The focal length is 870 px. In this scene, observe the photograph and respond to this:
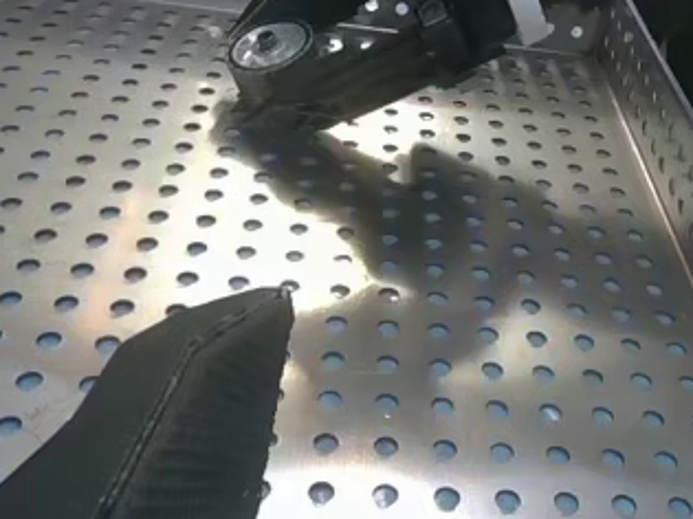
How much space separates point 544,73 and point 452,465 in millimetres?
249

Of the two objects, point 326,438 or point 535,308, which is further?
point 535,308

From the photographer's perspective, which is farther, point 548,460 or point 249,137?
point 249,137

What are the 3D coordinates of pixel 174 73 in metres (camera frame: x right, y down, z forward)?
(-0.071, -0.079, 0.379)

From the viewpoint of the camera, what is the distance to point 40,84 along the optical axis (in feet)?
1.184

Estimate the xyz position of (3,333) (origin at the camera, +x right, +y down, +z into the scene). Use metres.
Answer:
(-0.091, 0.020, 0.252)

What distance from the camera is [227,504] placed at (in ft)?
0.275

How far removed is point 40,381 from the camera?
0.241m

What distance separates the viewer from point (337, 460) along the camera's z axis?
221mm

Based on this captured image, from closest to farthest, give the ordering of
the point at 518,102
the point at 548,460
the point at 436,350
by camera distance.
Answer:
the point at 548,460 → the point at 436,350 → the point at 518,102

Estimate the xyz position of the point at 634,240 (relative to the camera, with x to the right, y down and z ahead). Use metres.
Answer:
(0.105, -0.007, 0.305)

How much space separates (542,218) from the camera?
31.0 centimetres

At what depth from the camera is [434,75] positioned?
0.312 meters

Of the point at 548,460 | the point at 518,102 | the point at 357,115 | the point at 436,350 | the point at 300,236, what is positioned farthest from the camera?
the point at 518,102

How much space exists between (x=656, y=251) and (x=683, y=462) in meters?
0.098

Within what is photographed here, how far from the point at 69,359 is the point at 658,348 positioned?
16.9cm

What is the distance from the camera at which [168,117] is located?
347 mm

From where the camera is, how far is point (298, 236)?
29.5cm

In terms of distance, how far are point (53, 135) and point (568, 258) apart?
19.2 cm

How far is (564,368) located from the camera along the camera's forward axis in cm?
24.9

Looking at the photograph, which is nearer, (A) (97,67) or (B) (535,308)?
(B) (535,308)

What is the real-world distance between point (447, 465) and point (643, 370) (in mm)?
72

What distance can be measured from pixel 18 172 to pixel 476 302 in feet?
0.532
